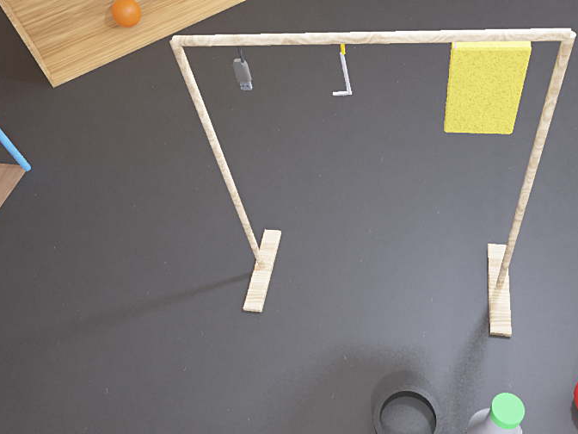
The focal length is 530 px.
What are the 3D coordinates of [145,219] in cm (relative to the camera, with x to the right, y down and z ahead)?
(-28.0, 0.4, 105.4)

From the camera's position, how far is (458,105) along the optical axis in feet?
1.84

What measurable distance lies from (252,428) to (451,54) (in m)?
0.57

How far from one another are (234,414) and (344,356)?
0.605 ft

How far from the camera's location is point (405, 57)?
122.6 centimetres

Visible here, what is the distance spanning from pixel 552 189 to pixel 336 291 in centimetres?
42.9

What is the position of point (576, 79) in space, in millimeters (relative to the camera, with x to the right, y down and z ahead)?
(599, -286, 1090)

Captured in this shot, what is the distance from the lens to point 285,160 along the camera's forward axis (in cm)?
108.8

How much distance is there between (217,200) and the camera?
105.3cm

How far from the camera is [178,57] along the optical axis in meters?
0.58

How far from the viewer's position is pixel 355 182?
3.351 feet

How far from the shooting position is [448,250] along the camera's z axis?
0.90m

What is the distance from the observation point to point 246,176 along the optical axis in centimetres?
107.8

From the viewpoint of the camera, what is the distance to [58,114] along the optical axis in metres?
1.31

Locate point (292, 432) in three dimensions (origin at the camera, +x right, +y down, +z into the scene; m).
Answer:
(0.006, 0.306, 0.758)
